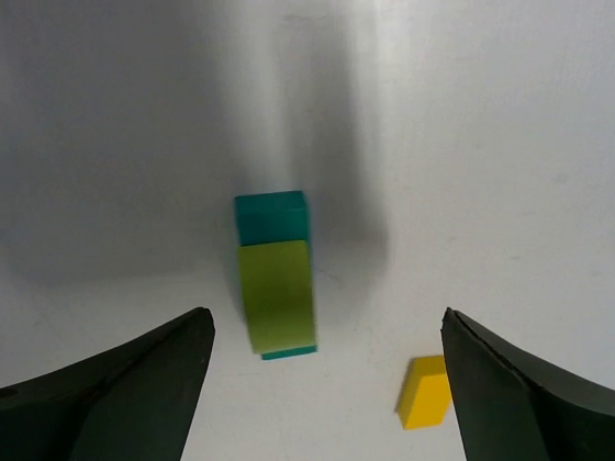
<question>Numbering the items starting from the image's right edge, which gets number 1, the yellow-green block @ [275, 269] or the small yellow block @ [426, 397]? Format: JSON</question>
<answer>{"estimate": "the small yellow block"}</answer>
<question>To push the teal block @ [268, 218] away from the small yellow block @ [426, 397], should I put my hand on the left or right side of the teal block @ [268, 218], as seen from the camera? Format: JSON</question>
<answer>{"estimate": "right"}</answer>
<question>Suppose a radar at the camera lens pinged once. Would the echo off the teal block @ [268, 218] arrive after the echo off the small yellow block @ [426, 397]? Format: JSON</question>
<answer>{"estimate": "no"}</answer>
